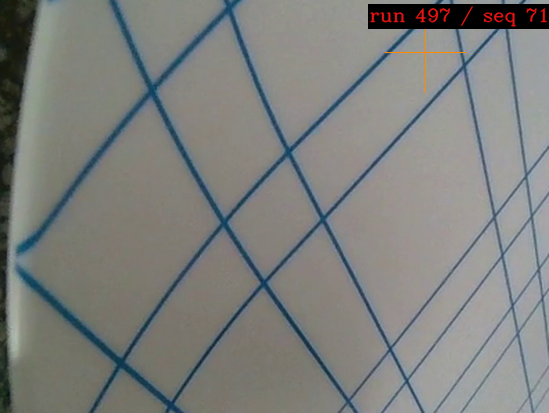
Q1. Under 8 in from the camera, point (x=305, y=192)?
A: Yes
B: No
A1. A: Yes

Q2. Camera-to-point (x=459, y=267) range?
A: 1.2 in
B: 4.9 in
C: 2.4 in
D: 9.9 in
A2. B: 4.9 in

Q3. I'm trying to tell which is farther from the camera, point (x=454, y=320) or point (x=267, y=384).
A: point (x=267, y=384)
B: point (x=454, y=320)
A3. B: point (x=454, y=320)

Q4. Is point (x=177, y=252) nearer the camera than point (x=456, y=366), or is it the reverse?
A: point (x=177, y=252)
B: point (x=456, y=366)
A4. A: point (x=177, y=252)

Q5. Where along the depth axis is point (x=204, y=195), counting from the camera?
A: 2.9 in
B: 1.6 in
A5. A: 2.9 in

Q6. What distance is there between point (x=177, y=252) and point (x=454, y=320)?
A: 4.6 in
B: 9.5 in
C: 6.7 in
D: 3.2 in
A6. D: 3.2 in

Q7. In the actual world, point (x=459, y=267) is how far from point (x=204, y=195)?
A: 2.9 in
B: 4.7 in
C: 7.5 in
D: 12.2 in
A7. A: 2.9 in

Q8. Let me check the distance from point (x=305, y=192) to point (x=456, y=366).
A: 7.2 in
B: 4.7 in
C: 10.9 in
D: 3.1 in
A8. D: 3.1 in

